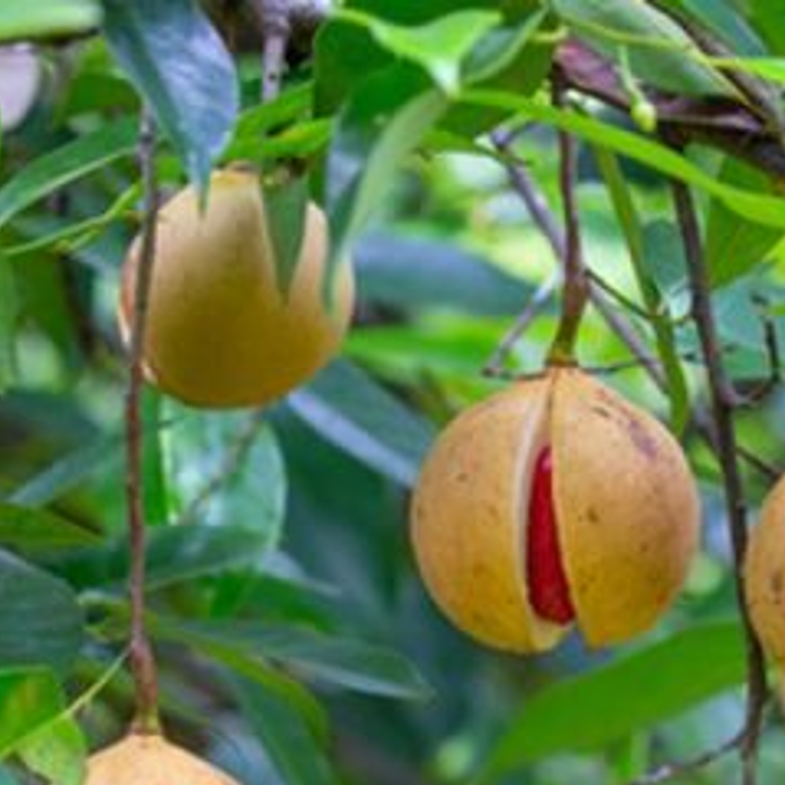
What is the longest dimension of the fruit stem at pixel (136, 441) (centimetres)? Round it. Spell it out.
Answer:
Fourteen centimetres.
How far away from the viewer does the fruit stem at pixel (136, 441) sit (centimetres)? Round it. Spell it out.
Answer:
One hundred five centimetres.
